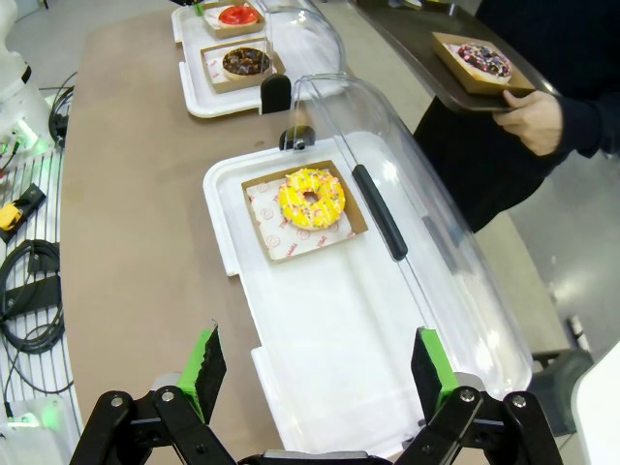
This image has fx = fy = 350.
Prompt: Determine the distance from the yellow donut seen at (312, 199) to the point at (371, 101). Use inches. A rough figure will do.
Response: 6in

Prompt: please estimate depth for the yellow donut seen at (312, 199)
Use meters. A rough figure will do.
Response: 0.49m

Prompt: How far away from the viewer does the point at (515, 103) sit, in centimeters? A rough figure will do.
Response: 38cm

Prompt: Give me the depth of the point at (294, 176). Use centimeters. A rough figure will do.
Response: 50cm

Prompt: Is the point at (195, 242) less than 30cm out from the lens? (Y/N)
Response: N

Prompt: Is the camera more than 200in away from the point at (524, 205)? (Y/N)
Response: N

